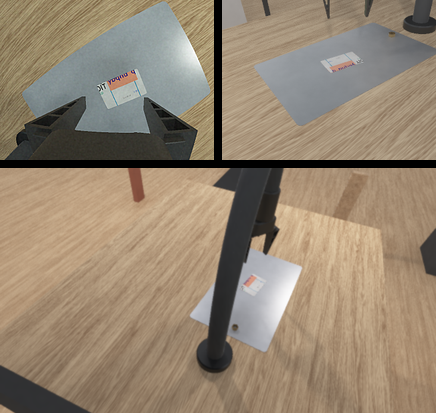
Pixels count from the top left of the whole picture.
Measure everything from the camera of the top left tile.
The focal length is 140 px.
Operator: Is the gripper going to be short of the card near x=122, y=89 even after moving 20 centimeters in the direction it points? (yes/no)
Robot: No.
